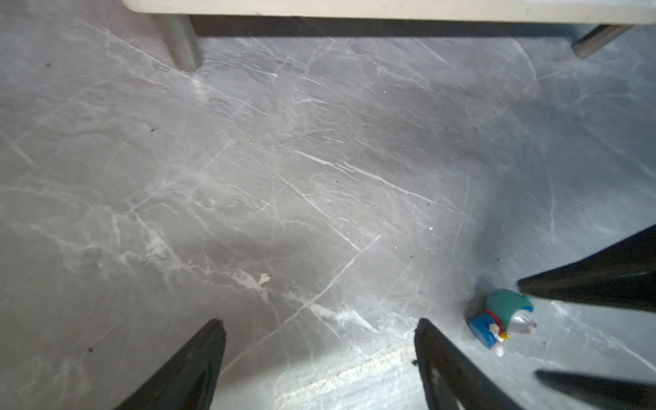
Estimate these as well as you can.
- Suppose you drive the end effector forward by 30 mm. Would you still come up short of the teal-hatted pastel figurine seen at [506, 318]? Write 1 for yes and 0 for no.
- 1
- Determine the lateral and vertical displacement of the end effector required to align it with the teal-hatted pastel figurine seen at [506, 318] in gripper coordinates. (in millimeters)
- right 130 mm, down 53 mm
